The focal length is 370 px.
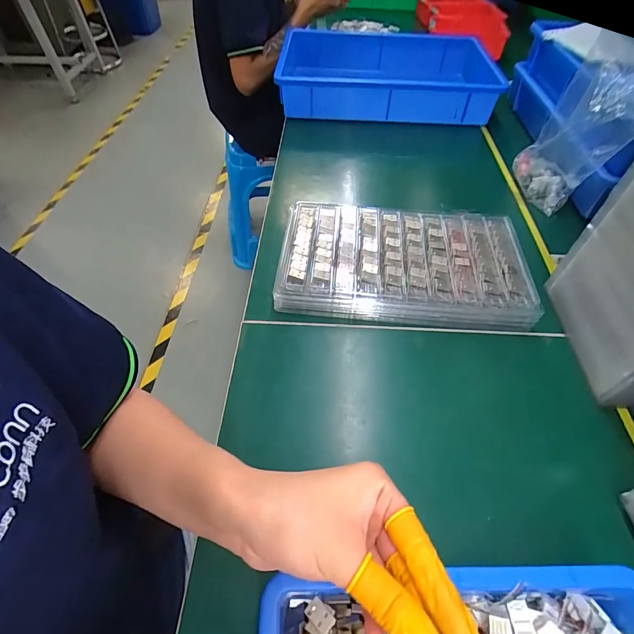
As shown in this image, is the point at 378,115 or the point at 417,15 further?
the point at 417,15

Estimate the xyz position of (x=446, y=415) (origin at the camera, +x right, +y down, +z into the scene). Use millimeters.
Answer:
(130, 98, 370)

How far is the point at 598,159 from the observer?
480 millimetres

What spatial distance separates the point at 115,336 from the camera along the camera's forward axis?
31.3 centimetres

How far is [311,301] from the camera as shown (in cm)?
42.0

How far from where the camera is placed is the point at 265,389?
37.3 cm

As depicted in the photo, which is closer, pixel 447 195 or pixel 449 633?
pixel 449 633

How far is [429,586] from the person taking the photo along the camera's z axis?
0.178m

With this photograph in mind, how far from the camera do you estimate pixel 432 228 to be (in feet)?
1.564

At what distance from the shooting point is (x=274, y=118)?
3.106 feet

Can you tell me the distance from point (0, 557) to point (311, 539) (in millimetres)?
142

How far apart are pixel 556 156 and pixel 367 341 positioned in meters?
0.413

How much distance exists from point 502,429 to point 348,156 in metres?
0.534

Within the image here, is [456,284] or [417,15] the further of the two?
[417,15]

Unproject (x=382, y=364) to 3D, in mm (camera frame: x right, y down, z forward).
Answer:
(70, 50, 390)

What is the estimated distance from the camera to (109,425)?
0.987 feet

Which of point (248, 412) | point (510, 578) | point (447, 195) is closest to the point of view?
point (510, 578)

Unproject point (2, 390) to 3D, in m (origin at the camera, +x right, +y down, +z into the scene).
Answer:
(-0.162, 0.038, 0.195)

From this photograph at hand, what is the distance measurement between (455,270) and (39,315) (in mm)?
394

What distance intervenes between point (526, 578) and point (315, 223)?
40.5 centimetres

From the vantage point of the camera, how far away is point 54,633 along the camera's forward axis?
196 millimetres

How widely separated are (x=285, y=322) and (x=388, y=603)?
293 mm

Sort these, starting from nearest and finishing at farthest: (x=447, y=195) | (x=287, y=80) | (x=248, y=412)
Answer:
1. (x=248, y=412)
2. (x=287, y=80)
3. (x=447, y=195)
